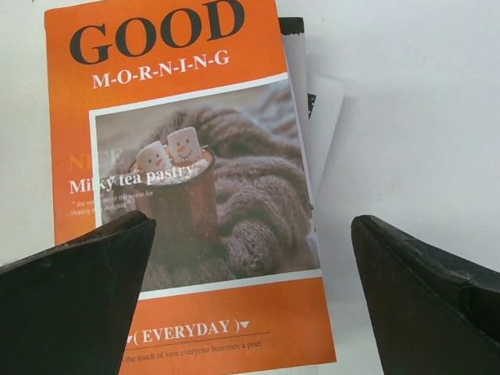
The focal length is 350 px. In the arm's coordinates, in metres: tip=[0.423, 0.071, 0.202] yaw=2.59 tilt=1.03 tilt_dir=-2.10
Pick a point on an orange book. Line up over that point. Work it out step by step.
Orange book: pixel (178, 148)
Going straight down, the gripper lands at: (256, 225)
Offset right in the picture: about -0.053 m
Offset up in the picture: about 0.052 m
Picture right, in the arm's axes = (cos(yaw), sin(yaw)) = (cos(2.59), sin(2.59)) = (-0.852, 0.524)
Picture up, in the arm's axes = (-sin(yaw), cos(yaw)) = (-0.524, -0.852)
Move = offset right * picture right + offset up * picture up = -0.053 * (-0.852, 0.524) + 0.052 * (-0.524, -0.852) = (0.018, -0.072) m
Target = tip + move = (0.423, 0.071) + (0.018, -0.072) = (0.441, -0.001) m
Length of the move = sqrt(0.018^2 + (-0.072)^2) = 0.074 m
Already lined up (within 0.02 m)? 0.074 >= 0.02, so no
